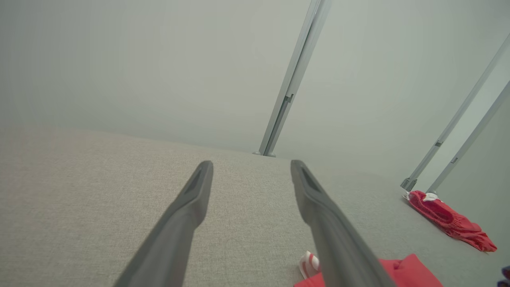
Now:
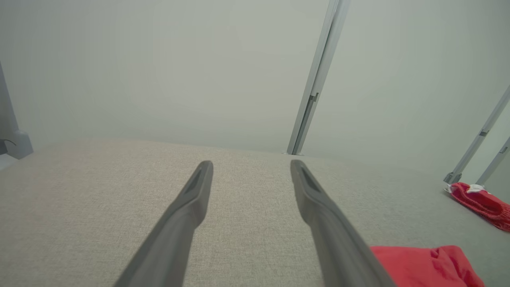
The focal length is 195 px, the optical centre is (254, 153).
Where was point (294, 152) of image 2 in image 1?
[266, 152]
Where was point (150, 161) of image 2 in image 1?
[100, 158]
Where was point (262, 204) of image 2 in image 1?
[226, 211]
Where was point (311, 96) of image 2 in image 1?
[286, 97]
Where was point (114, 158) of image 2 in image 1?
[57, 152]
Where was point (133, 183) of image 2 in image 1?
[75, 185]
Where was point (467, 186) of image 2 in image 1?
[423, 195]
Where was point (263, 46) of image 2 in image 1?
[241, 39]
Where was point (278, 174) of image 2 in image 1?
[247, 178]
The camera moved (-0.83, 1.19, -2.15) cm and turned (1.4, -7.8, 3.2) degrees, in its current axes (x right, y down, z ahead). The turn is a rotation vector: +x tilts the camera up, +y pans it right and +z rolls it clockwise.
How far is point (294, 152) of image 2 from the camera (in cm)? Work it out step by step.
Same point in image 1: (266, 152)
Lens distortion: small
Without the rotation = (266, 152) rotated by (-1.4, 7.8, -3.2) degrees = (293, 155)
Parallax in y = 155 - 152 = 3 px, too small to triangulate
Depth ≈ 82.9 cm
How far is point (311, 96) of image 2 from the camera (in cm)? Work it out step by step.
Same point in image 1: (286, 97)
Lens distortion: small
Without the rotation = (286, 97) rotated by (-1.4, 7.8, -3.2) degrees = (311, 98)
Parallax in y = 98 - 96 = 2 px, too small to triangulate
Depth ≈ 73.4 cm
